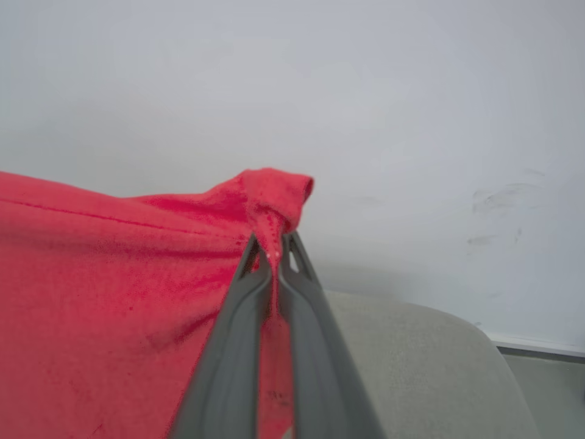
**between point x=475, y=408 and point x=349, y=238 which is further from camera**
Point x=349, y=238.

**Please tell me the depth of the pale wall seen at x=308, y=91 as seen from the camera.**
38.7 centimeters.

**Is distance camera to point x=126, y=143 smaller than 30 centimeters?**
No.

